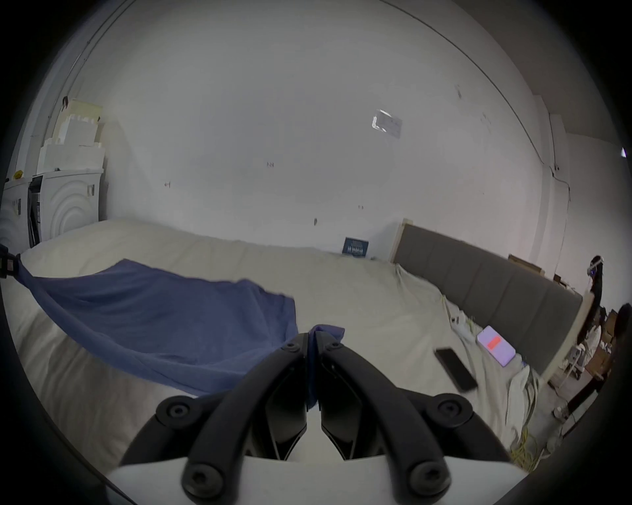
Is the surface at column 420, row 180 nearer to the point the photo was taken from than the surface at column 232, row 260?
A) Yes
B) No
B) No
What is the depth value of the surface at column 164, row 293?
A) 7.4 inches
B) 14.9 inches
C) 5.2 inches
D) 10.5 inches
B) 14.9 inches
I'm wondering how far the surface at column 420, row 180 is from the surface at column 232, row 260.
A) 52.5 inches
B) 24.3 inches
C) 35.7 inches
A) 52.5 inches
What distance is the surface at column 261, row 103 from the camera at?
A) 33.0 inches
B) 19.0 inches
A) 33.0 inches
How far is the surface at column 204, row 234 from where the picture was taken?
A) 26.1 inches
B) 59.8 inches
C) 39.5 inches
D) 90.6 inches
C) 39.5 inches
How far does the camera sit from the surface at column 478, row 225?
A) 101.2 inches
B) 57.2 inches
B) 57.2 inches
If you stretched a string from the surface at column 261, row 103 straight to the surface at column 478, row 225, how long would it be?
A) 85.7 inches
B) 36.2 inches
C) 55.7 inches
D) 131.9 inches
A) 85.7 inches
